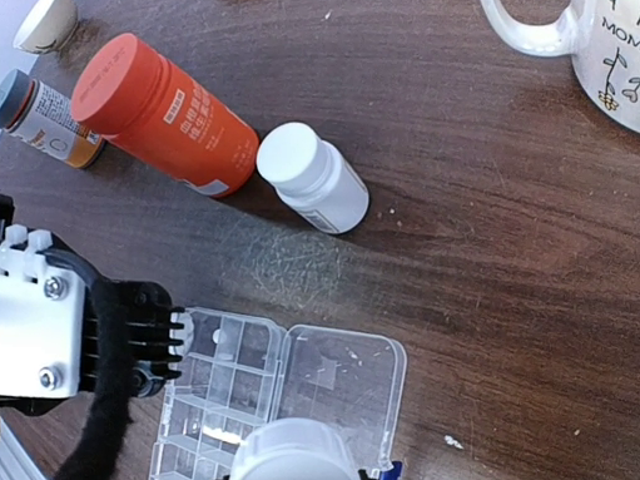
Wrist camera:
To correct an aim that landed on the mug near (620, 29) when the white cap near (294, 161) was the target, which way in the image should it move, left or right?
left
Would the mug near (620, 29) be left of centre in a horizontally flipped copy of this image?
yes
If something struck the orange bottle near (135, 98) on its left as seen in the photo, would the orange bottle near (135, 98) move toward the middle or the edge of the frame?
the middle
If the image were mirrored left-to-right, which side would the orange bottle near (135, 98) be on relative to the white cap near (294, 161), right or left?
right
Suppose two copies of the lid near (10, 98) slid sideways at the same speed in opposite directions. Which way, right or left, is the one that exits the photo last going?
right
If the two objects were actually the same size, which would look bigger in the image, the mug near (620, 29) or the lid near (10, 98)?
the mug
